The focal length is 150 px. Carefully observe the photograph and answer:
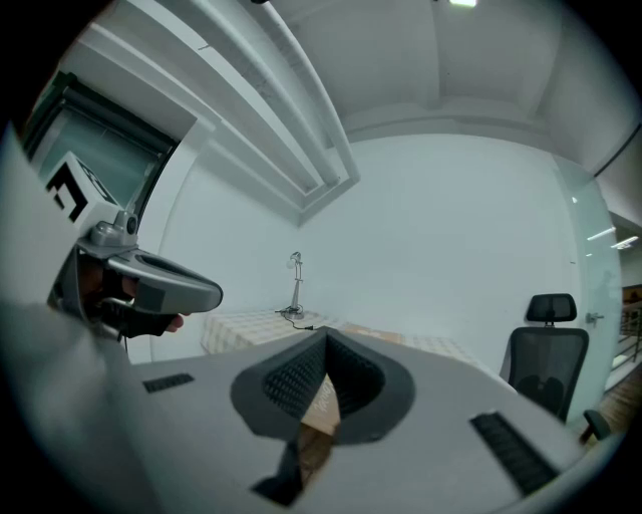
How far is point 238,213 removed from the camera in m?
0.837

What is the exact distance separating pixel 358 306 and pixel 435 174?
1.140 meters

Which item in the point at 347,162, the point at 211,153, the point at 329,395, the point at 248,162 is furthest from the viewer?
the point at 347,162

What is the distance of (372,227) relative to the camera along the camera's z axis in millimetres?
1046

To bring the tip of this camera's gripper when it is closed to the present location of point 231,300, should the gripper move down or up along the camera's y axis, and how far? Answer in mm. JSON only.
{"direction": "down", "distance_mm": 214}

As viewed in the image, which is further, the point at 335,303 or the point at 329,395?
the point at 335,303

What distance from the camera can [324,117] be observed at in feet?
2.274

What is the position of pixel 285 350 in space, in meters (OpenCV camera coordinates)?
(-0.021, 0.050, 0.069)

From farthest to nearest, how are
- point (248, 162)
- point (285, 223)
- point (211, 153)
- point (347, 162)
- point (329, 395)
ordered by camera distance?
1. point (285, 223)
2. point (347, 162)
3. point (248, 162)
4. point (211, 153)
5. point (329, 395)

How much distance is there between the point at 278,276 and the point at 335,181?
3.133 feet

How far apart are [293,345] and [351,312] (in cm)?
97.0

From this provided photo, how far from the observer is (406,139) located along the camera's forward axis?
1.083 meters

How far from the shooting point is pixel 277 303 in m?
1.116

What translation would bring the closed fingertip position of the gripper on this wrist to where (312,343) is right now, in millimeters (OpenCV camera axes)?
(-1, 1, -22)

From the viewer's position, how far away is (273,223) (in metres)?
1.095

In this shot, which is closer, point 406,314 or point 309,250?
point 406,314

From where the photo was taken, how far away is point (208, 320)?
602 millimetres

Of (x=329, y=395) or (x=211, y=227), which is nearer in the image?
(x=329, y=395)

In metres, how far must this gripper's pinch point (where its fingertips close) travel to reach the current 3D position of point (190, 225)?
0.849

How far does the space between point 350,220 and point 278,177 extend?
68.6cm

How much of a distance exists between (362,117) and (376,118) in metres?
0.218

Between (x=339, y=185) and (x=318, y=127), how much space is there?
2.737 ft

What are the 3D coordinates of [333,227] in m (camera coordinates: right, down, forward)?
(0.061, -0.224, 1.185)

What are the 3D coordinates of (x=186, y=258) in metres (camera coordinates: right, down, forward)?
(-0.680, 0.015, 0.579)

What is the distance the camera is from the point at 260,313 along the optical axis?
0.866 m

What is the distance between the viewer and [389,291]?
898 mm

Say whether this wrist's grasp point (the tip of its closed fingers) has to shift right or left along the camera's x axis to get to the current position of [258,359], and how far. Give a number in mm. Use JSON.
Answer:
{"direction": "left", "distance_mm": 24}
